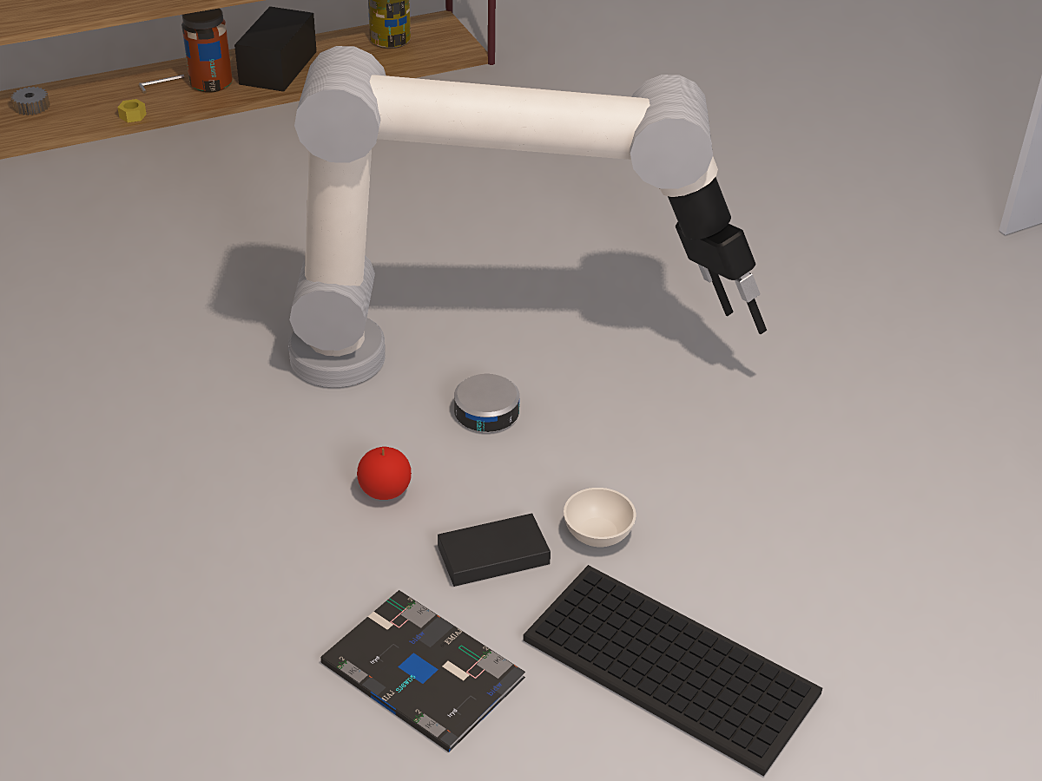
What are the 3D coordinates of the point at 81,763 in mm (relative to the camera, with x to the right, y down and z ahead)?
(-448, 380, 1503)

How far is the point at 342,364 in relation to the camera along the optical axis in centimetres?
194.3

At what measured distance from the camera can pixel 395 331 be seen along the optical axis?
2056mm

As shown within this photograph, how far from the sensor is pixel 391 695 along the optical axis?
5.129 feet

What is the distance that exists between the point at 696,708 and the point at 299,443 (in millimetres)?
629

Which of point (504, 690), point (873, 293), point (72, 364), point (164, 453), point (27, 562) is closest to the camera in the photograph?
point (504, 690)

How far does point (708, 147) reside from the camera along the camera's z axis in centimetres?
175.0

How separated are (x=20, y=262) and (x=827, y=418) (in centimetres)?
118.0

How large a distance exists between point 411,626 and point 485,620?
8.6 cm

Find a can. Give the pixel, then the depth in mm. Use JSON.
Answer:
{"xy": [486, 403], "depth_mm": 1890}

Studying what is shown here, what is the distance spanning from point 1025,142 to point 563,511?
0.96m

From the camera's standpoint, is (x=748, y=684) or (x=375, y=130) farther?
(x=375, y=130)

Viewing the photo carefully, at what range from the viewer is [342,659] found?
1.60 meters

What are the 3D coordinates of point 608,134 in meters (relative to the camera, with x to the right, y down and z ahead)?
(0.104, -0.304, 1.756)

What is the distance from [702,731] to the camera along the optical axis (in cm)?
153.1

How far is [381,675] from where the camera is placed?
1.58 metres

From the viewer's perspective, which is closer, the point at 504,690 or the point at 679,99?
the point at 504,690

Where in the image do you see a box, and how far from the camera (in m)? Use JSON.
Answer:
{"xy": [493, 549], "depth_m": 1.710}

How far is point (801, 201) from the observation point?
2.33 m
